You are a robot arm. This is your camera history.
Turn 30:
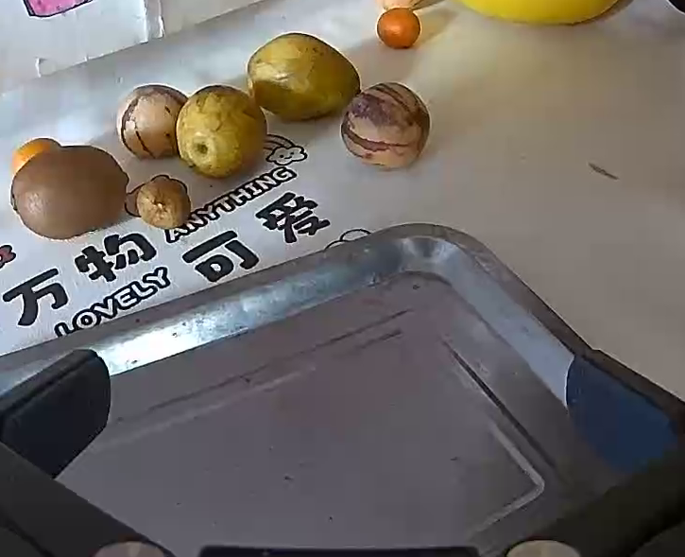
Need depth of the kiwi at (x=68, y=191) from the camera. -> 353 millimetres
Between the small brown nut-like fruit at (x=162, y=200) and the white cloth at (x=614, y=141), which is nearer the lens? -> The small brown nut-like fruit
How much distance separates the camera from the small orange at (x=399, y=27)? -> 511 millimetres
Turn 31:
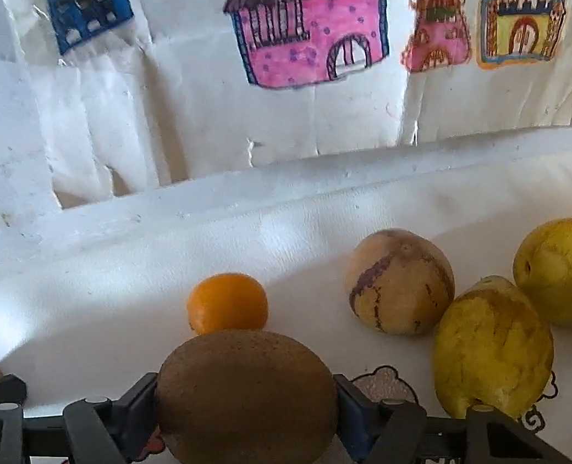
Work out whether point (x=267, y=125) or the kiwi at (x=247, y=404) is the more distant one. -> Point (x=267, y=125)
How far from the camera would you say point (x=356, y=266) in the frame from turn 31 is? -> 179 millimetres
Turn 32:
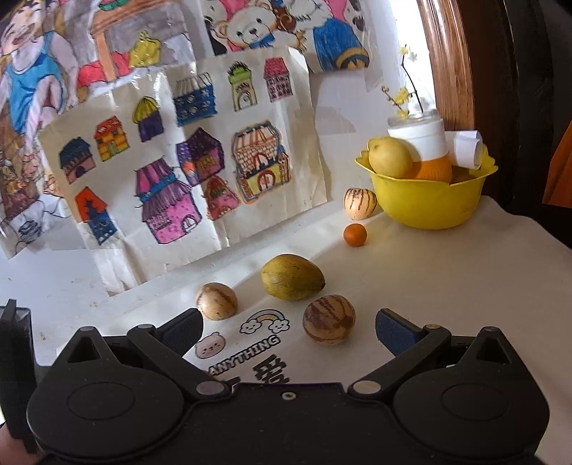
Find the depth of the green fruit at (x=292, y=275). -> 290 millimetres
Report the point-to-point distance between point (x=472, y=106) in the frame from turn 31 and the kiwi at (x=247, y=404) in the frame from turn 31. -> 221 millimetres
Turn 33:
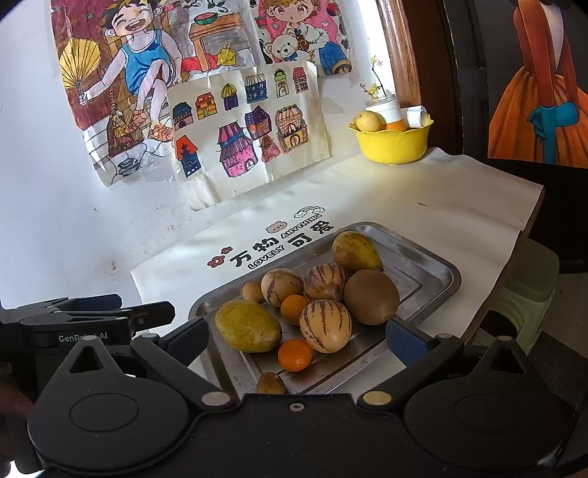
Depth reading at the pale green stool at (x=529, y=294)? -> 523 millimetres
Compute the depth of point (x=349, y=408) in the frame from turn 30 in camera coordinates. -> 298 millimetres
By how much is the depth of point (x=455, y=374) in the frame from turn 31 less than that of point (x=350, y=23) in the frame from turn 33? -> 399 millimetres
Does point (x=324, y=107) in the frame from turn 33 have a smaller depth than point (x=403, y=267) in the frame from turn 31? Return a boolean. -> False
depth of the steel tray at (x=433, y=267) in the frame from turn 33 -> 313 millimetres
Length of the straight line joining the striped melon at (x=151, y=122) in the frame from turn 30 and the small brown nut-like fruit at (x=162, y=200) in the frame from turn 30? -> 71 millimetres
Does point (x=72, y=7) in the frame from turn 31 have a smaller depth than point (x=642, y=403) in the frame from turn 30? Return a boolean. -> False
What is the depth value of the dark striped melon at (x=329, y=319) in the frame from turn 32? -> 232 millimetres
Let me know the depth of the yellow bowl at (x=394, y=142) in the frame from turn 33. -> 543 millimetres
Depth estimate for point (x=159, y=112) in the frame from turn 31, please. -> 180 millimetres
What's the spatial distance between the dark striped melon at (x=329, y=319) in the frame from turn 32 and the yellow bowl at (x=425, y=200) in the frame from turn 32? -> 194 millimetres
